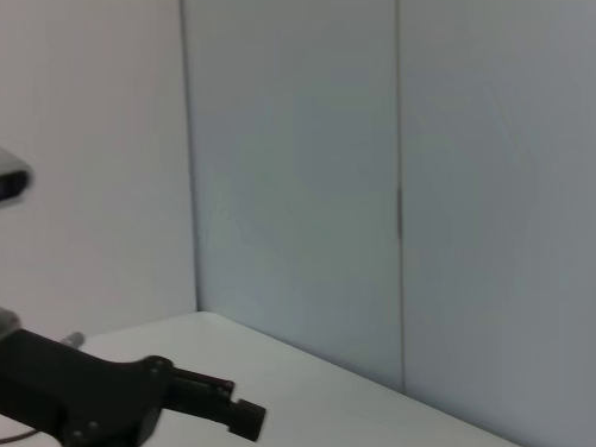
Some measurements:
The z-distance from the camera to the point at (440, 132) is 60.9 centimetres.
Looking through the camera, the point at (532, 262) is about 55.5 centimetres away.
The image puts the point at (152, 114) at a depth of 90.5 centimetres.
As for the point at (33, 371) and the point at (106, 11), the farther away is the point at (106, 11).
